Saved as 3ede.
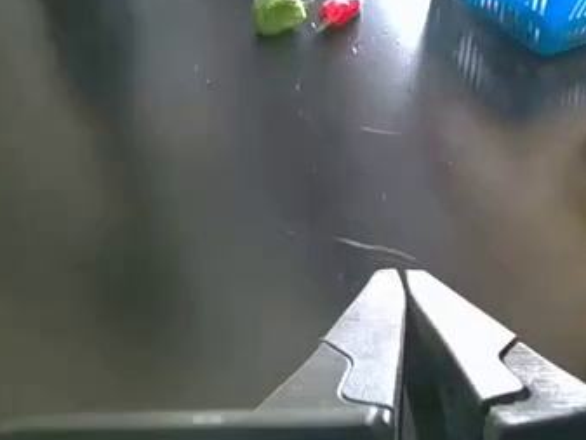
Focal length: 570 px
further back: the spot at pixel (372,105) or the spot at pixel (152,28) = The spot at pixel (152,28)
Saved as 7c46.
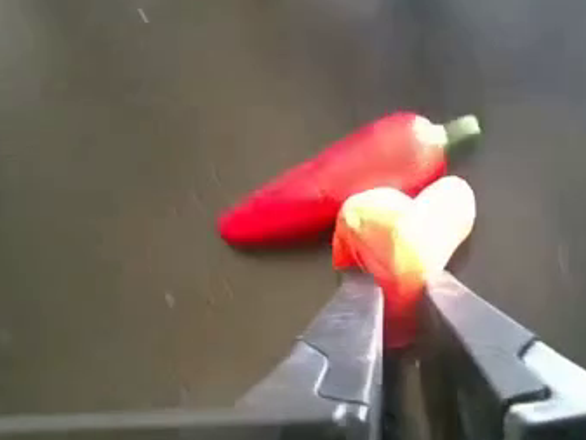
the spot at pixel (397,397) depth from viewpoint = 11 centimeters
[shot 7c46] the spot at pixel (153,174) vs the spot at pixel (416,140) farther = The spot at pixel (153,174)
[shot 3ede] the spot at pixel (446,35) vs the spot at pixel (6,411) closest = The spot at pixel (6,411)
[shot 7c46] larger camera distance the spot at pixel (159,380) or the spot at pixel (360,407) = The spot at pixel (159,380)
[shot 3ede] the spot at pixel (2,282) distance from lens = 24 centimeters
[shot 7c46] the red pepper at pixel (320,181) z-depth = 13 centimeters
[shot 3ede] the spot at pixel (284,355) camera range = 21 centimeters
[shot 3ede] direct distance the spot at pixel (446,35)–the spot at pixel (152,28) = 20 centimeters
